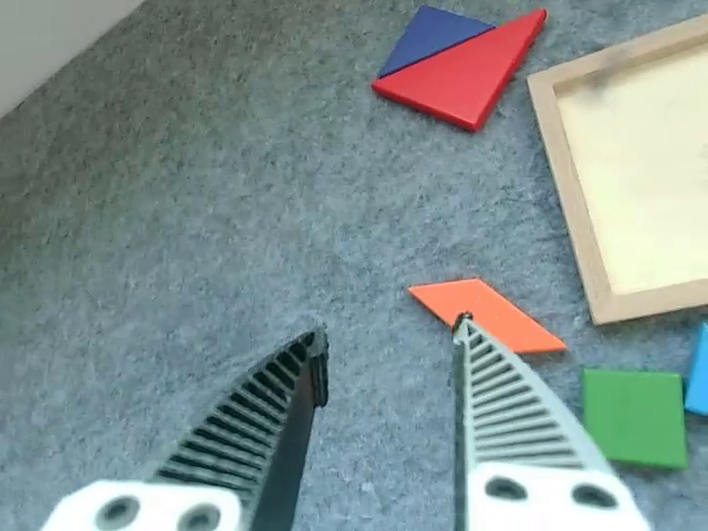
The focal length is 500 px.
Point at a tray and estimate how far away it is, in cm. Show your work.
Pixel: (564, 189)
Edges: (616, 46), (686, 307)
Apparent size = sqrt((686 - 616)^2 + (307 - 46)^2) = 270 px
True size ≈ 12.1 cm
Depth = focal length * true size / apparent size = 500 * 12.1 / 270 = 22.4 cm
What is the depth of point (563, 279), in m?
0.225
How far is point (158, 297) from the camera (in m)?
0.317
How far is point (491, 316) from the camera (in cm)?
22.5
